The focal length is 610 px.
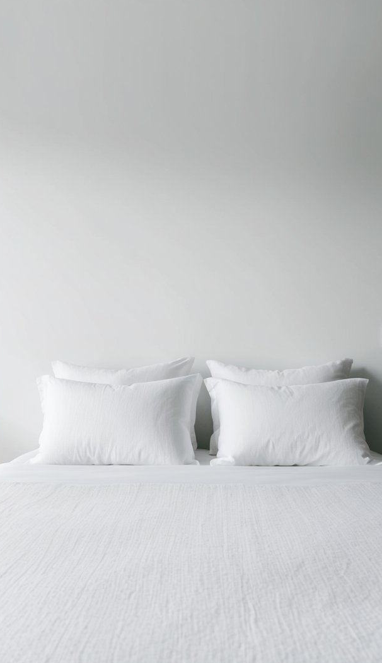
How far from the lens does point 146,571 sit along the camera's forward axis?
4.62 ft

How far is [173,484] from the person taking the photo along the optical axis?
216cm

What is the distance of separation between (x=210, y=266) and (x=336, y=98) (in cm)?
102

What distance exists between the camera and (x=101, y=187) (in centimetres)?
294

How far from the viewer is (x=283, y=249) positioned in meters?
2.93

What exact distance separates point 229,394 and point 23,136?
158cm

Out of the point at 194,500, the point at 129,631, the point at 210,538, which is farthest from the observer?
the point at 194,500

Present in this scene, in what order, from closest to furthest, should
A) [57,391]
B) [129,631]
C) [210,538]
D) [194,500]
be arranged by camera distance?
[129,631] < [210,538] < [194,500] < [57,391]

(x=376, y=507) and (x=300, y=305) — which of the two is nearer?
(x=376, y=507)

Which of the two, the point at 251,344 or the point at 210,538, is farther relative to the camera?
the point at 251,344

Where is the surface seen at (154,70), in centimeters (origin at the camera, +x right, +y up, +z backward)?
(-18, 126, -292)

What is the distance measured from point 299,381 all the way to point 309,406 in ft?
0.79

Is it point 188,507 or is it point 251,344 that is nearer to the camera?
point 188,507

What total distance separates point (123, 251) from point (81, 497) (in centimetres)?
131

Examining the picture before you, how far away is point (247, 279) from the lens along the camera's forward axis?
9.62 ft

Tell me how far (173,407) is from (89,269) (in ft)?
2.71

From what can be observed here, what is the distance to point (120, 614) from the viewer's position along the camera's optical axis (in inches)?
47.5

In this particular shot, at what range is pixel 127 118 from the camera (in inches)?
115

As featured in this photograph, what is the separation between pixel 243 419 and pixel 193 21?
1.90 m

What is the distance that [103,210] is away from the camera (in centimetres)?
294

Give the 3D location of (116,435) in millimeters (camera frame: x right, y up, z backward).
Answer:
(-296, -417, -2492)

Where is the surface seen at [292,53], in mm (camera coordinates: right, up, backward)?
(491, 1340, -2904)

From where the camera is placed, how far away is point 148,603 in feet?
4.11
